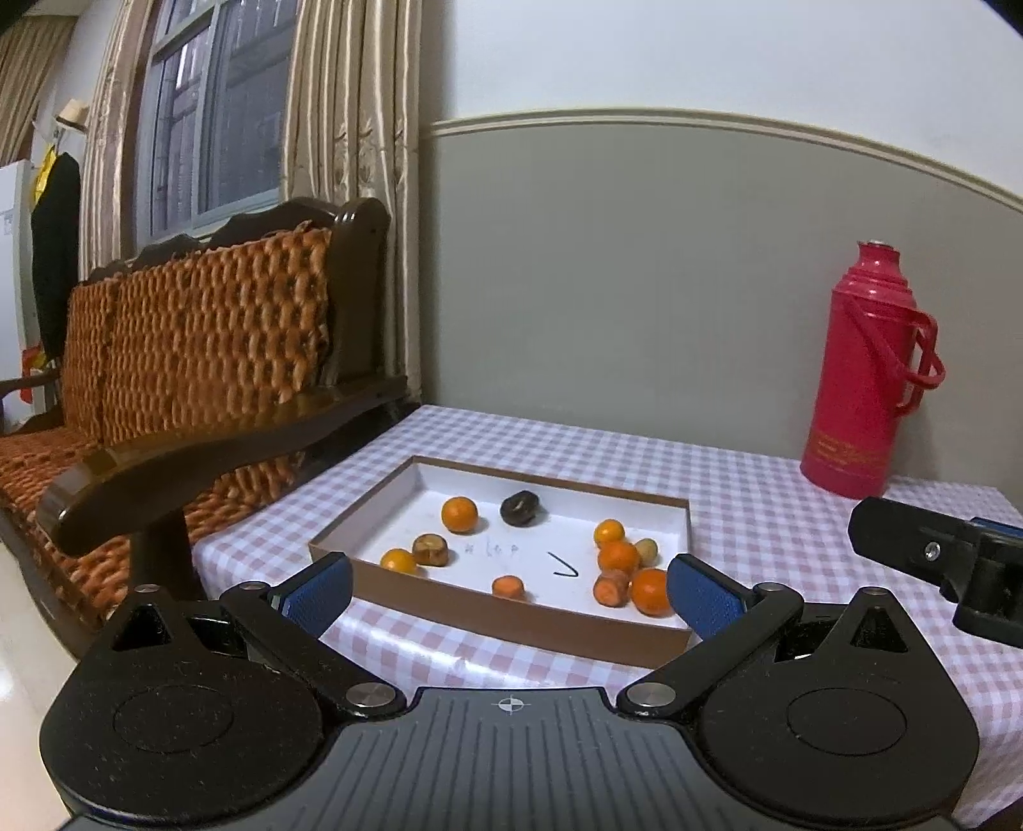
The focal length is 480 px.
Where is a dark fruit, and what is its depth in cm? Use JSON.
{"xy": [521, 509], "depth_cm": 50.1}
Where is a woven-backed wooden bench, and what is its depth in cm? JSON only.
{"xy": [192, 358], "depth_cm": 87.1}
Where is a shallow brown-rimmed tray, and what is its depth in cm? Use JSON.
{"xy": [511, 617], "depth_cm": 34.1}
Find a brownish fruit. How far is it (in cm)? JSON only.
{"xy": [429, 550], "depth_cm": 42.9}
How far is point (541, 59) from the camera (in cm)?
66.3
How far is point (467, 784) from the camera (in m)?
0.045
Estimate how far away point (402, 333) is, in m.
0.860
